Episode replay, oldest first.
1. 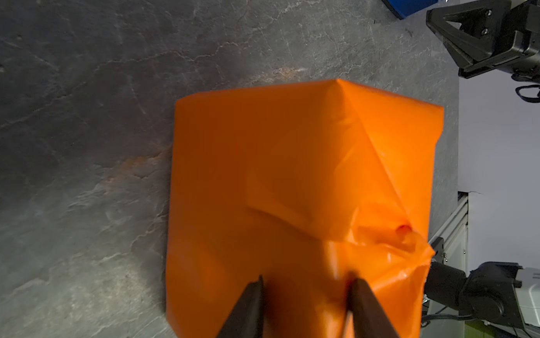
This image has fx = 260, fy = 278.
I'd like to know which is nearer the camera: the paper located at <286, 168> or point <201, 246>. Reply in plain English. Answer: Going with the paper located at <286, 168>.
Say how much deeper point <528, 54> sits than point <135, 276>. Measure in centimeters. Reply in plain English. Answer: About 6.4cm further away.
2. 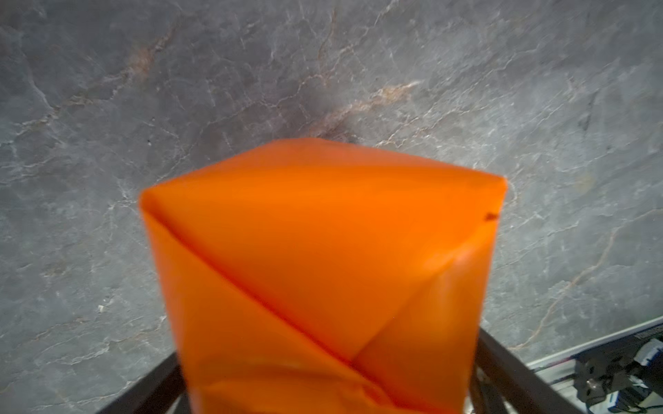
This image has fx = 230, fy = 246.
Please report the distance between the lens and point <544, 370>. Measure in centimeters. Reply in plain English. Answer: It's roughly 27.8cm from the lens.
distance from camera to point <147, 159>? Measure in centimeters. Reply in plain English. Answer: I'd estimate 16.0cm.
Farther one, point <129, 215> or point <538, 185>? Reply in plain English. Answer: Point <538, 185>, by depth.
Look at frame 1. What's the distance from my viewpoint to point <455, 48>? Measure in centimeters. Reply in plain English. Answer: Approximately 28.3cm.
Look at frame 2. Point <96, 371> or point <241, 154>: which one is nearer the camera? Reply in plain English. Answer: Going with point <241, 154>.
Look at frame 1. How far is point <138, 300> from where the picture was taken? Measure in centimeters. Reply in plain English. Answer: Estimated at 17.8cm.
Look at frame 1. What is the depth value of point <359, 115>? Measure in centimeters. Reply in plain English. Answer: 7.8cm or so.
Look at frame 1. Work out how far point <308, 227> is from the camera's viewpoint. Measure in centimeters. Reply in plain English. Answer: Maybe 8.1cm.
